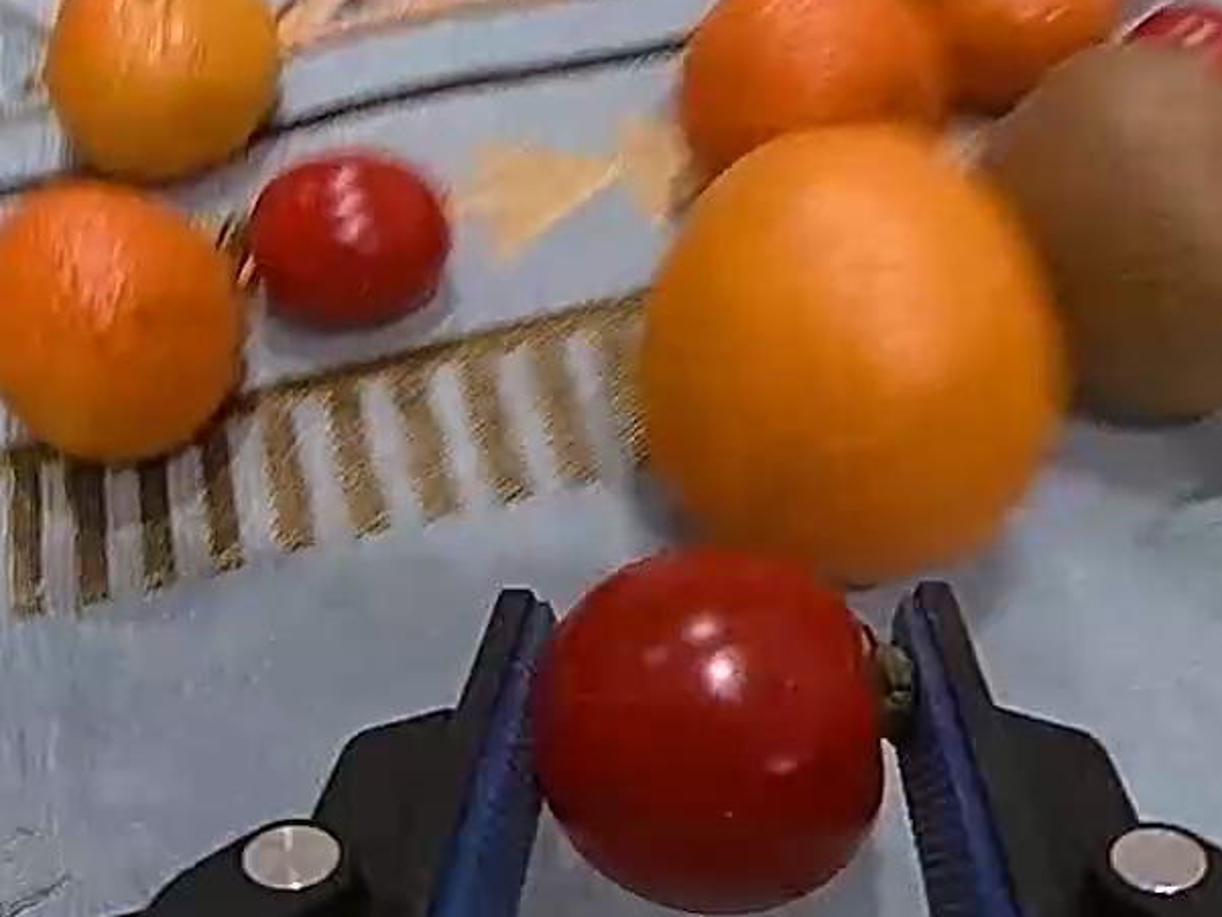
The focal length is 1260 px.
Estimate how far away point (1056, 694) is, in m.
0.17
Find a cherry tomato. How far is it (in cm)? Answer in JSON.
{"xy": [710, 753], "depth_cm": 9.9}
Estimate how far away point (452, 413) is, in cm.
18.7
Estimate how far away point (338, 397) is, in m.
0.19
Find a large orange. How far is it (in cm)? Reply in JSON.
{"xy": [857, 348], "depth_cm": 13.9}
